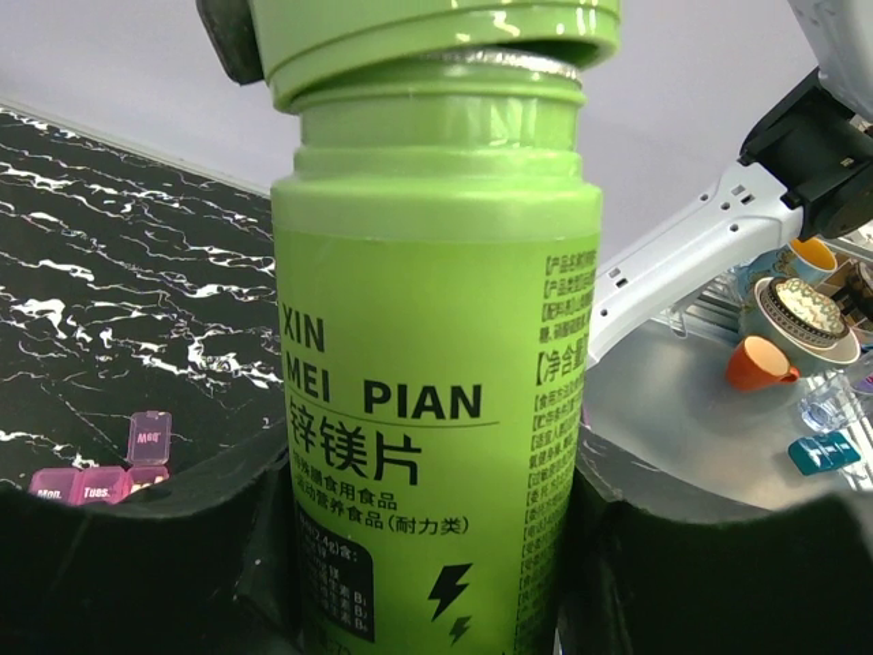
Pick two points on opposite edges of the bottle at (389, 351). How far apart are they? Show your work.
Physical size: about 4.5 cm
Edge pixels: (283, 351), (585, 351)
Size in the image = 585 - 283 = 302 px
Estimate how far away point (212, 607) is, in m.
0.07
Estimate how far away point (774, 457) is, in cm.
63.2
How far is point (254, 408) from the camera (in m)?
0.48
